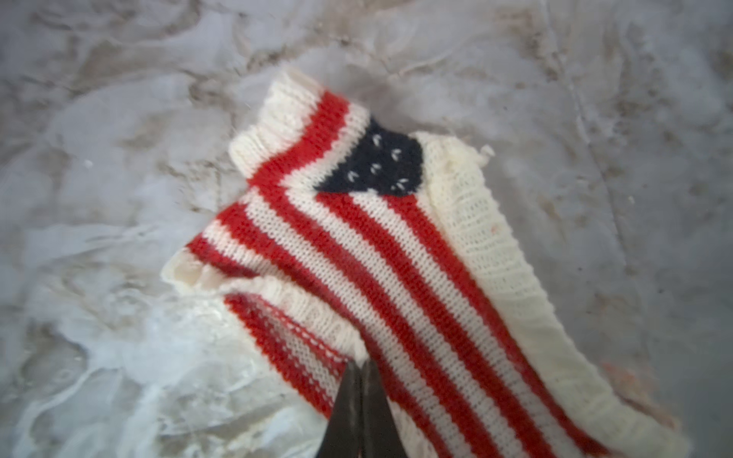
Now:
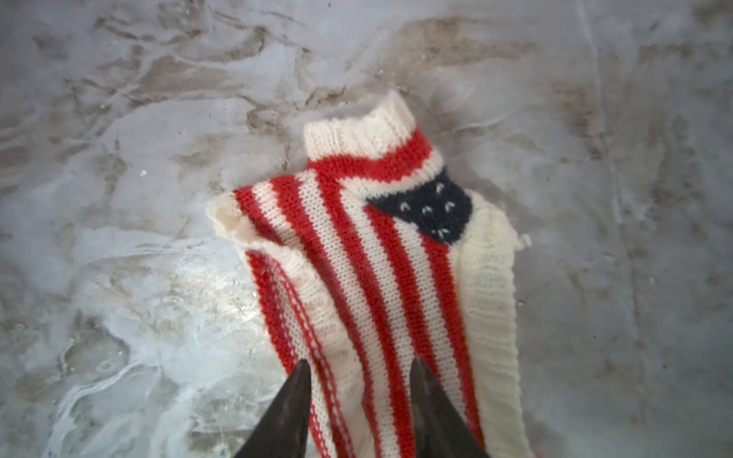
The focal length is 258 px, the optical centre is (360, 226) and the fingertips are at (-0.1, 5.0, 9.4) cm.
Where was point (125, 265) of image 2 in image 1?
[76, 263]
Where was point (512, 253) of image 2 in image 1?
[479, 170]
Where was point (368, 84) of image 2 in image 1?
[308, 39]
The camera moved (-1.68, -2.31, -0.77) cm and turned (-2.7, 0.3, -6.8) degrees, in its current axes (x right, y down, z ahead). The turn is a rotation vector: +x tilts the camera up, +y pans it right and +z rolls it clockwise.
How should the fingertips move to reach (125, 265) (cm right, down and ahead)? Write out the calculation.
Match in image 1: (76, 263)
Lens distortion: small
With the camera's turn undone = (76, 263) rotated by (2.7, -0.3, 6.8) degrees = (72, 217)
Shift in x = 72 - 125 = -53 px
Pixels from centre = 72 - 360 = -288 px
Depth = (focal length · move right - pixels from centre · move ahead) / shift = (258 · (-1.68) - (-288) · (-0.77)) / (-53) = (-433.44 - 221.76) / (-53) = -655.2 / (-53) = 12.4 cm
Right of the camera = (x - centre x) · depth / focal length = (125 - 360) · 12.4 / 258 = -11.3 cm
Down from the camera = (y - centre y) · depth / focal length = (265 - 226) · 12.4 / 258 = 1.9 cm
Offset = (right, down, depth) - fingertips = (-11.3, 1.9, 12.4) - (-0.1, 5.0, 9.4) = (-11.2, -3.1, 3.0) cm
Would the fingertips close on that exact spot? no
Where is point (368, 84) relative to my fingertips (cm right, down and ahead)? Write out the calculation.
Match in image 1: (308, 39)
Lens distortion: small
With the camera's turn undone = (308, 39) rotated by (2.7, -0.3, 6.8) degrees = (329, 14)
Shift in y = 14 - 84 = -70 px
Pixels from centre = 14 - 226 = -212 px
Depth = (focal length · move down - pixels from centre · move ahead) / shift = (258 · (-2.31) - (-212) · (-0.77)) / (-70) = (-595.98 - 163.24) / (-70) = -759.22 / (-70) = 10.8 cm
Right of the camera ≈ 0.3 cm
Down from the camera ≈ -5.6 cm
Offset = (right, down, depth) - fingertips = (0.3, -5.6, 10.8) - (-0.1, 5.0, 9.4) = (0.4, -10.6, 1.4) cm
Would the fingertips close on that exact spot? no
